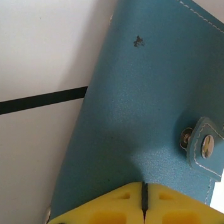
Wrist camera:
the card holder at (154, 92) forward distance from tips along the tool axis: 1.5 cm.
